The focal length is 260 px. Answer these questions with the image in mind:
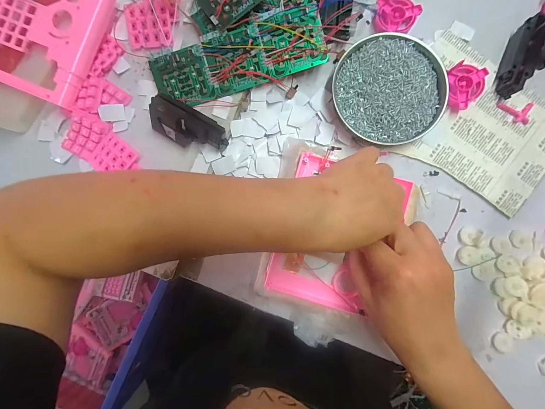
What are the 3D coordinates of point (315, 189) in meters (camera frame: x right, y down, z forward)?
(0.032, -0.011, 0.197)

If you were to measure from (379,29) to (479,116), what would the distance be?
0.562 ft

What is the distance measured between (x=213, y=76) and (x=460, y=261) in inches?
15.25

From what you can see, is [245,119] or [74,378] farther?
[74,378]

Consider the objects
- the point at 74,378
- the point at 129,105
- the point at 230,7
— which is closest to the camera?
the point at 230,7

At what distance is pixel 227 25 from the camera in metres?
0.316

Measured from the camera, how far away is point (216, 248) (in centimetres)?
18.6

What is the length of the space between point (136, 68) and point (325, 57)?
0.250m

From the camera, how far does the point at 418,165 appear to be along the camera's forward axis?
336mm

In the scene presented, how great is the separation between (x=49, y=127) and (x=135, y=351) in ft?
1.651

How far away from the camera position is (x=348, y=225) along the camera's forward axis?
0.200 metres

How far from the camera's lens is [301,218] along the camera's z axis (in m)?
0.187

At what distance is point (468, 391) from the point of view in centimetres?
21.9

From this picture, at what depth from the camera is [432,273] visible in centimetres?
21.6

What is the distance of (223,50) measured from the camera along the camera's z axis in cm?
32.2

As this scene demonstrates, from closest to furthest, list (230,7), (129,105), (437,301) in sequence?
(437,301)
(230,7)
(129,105)

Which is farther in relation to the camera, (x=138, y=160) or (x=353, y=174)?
(x=138, y=160)

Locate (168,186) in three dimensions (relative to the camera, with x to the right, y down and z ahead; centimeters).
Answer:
(-7.3, -1.3, 18.4)

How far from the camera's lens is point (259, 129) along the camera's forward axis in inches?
13.37

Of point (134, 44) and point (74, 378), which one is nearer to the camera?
point (134, 44)

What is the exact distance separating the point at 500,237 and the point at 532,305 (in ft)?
0.279

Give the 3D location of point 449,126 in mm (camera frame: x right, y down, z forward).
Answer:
(227, -100, 336)

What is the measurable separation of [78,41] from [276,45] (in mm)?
246
